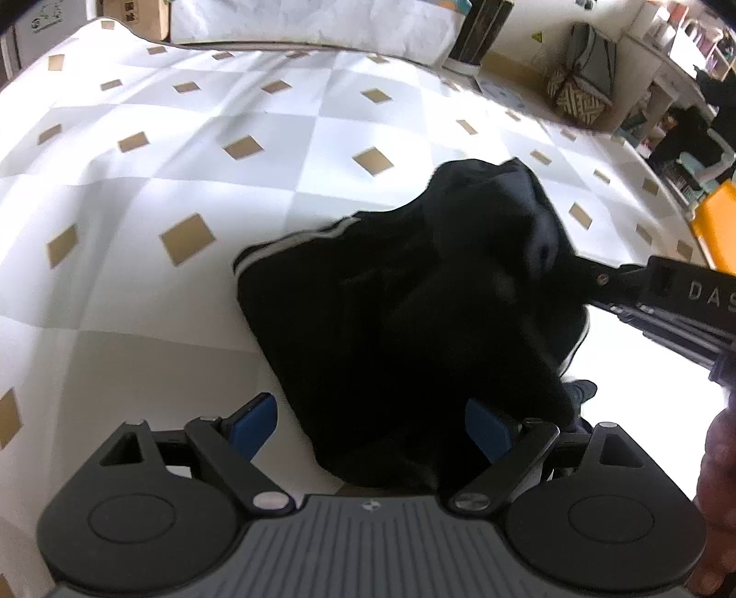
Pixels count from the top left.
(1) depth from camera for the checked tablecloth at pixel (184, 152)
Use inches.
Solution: 13.8 in
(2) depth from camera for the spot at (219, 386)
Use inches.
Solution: 8.5 in
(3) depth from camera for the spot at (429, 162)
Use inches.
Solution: 17.3 in
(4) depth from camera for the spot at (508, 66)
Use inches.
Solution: 54.8 in
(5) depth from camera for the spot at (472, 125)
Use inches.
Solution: 21.6 in
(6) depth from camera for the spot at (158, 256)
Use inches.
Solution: 9.8 in
